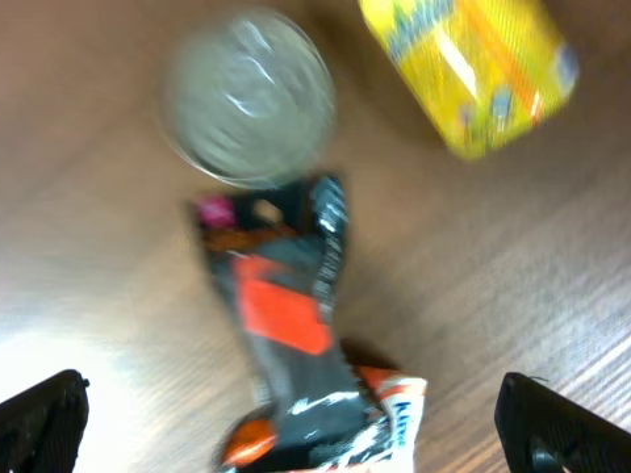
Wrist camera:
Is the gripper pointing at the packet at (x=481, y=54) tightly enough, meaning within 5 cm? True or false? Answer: false
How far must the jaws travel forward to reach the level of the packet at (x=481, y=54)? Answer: approx. 4.6 in
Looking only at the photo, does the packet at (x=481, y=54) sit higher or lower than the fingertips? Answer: higher
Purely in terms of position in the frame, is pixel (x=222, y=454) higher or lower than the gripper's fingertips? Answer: lower
